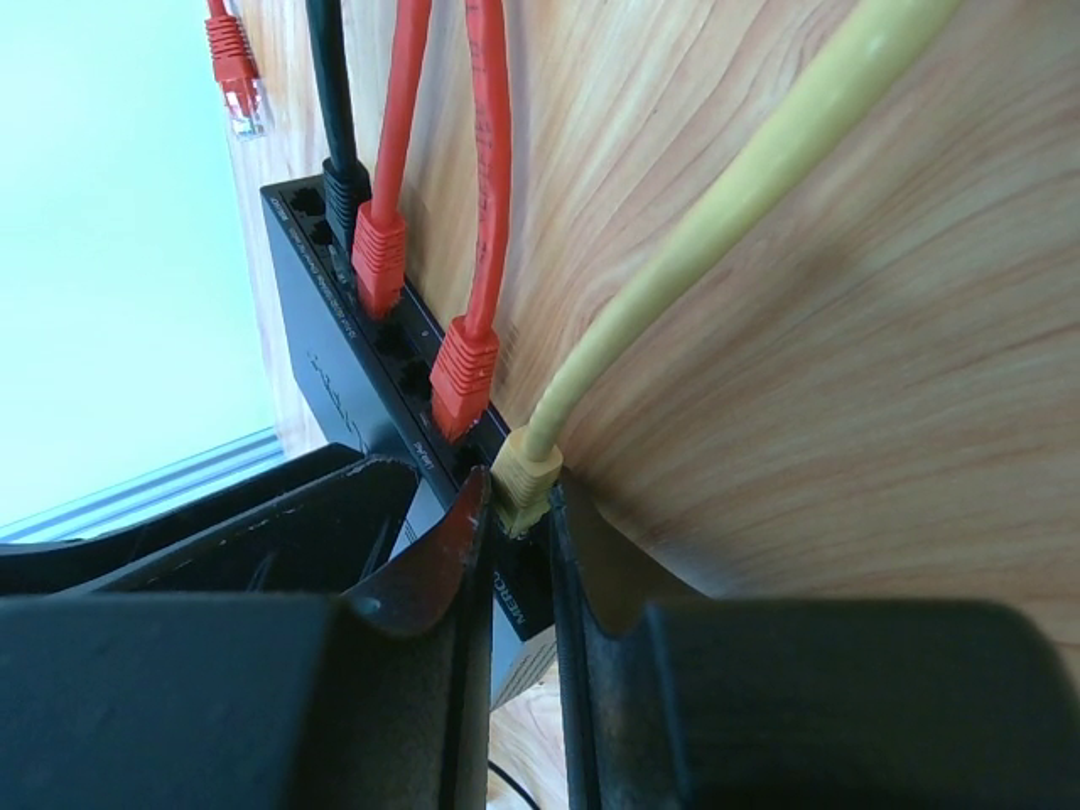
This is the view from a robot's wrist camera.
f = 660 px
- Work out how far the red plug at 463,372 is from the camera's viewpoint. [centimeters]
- About 14.3 centimeters.
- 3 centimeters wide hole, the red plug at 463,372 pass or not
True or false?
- True.
